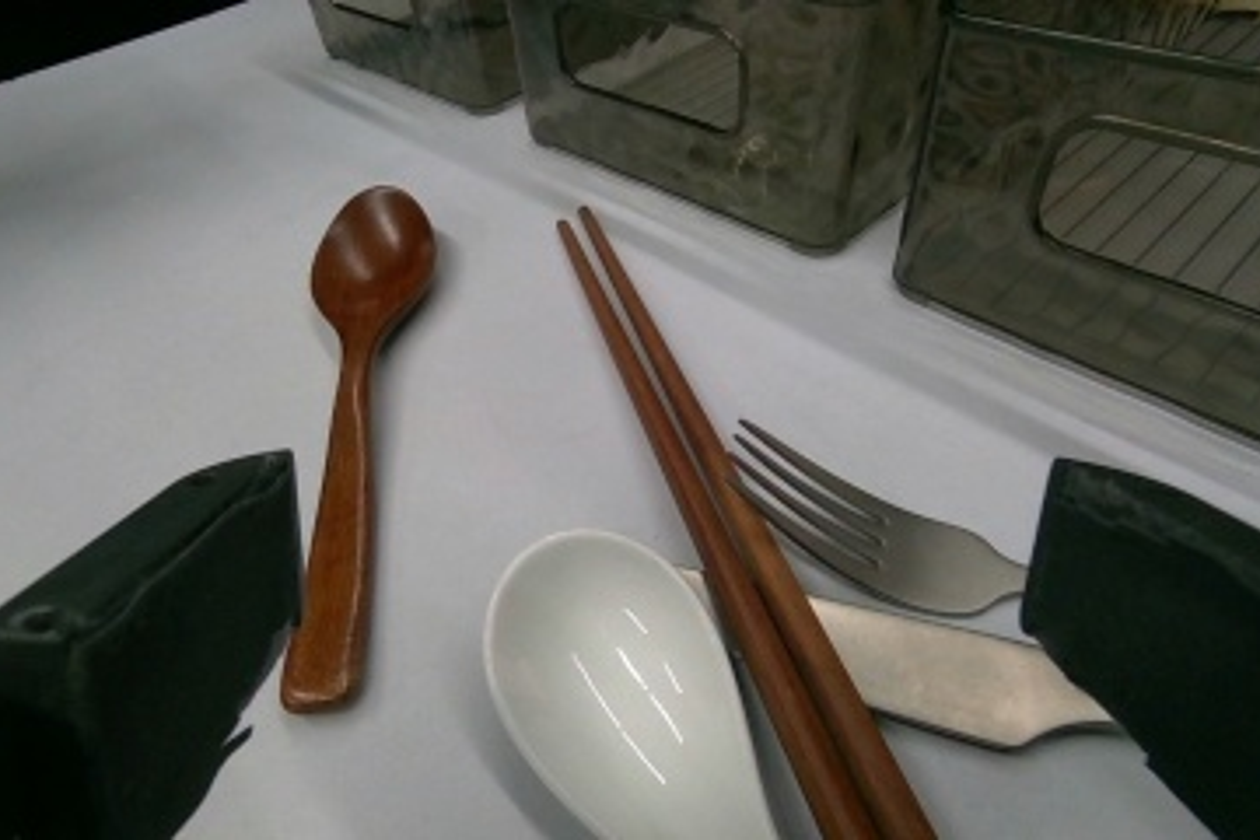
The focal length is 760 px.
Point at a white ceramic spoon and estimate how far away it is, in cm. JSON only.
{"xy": [614, 684], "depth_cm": 13.5}
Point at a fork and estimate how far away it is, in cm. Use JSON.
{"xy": [922, 565], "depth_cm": 15.9}
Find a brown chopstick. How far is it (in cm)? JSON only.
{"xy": [880, 778], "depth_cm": 11.9}
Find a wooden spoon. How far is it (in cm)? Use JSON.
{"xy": [376, 253], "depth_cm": 24.0}
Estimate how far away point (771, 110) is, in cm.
21.9
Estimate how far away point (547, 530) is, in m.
0.179
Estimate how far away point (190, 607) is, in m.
0.067
